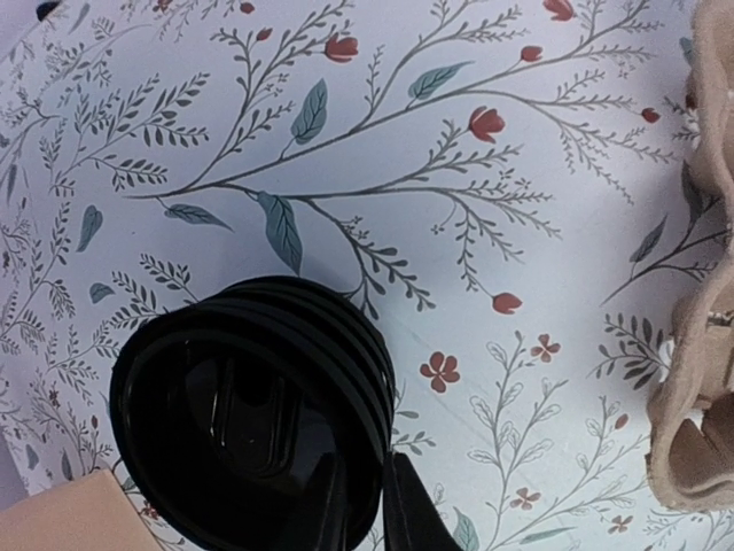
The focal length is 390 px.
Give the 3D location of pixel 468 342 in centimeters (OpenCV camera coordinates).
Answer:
(4.3, 3.0, 15.6)

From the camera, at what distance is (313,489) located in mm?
72

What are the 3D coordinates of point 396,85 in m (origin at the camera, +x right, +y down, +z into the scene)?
(0.014, -0.080, 0.156)

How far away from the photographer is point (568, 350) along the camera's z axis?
0.148 meters

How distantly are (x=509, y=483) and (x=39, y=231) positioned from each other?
1.053 ft

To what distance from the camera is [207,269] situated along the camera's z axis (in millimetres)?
177

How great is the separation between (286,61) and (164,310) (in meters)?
0.138

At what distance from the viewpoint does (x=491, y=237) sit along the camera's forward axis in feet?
0.500

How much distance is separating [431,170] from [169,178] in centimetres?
13.0

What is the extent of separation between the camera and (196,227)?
178 millimetres

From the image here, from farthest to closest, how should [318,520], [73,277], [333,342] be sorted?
[73,277], [333,342], [318,520]

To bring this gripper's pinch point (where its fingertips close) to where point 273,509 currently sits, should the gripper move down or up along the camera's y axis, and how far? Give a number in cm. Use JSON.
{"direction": "down", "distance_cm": 3.2}

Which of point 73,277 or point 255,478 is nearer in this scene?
point 255,478

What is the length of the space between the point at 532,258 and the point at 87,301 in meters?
0.241

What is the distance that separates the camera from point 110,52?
0.188 metres

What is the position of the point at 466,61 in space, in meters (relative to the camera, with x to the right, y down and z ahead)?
(0.045, -0.091, 0.150)

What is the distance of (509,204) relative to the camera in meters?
0.150

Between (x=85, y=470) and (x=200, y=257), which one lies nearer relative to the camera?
(x=200, y=257)

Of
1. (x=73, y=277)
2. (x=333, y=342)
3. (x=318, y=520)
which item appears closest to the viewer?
(x=318, y=520)

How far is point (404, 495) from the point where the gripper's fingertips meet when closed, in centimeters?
2.5

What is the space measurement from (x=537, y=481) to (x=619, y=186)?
0.137 m

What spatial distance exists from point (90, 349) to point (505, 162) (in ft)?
0.820

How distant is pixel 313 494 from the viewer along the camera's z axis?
0.071 m

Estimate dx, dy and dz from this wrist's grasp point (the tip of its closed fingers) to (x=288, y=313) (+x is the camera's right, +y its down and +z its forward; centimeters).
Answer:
(-2.2, -3.9, 1.9)

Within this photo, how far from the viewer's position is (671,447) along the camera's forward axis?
106mm

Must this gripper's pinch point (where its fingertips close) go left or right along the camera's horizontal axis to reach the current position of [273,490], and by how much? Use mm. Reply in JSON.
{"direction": "left", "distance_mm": 32}
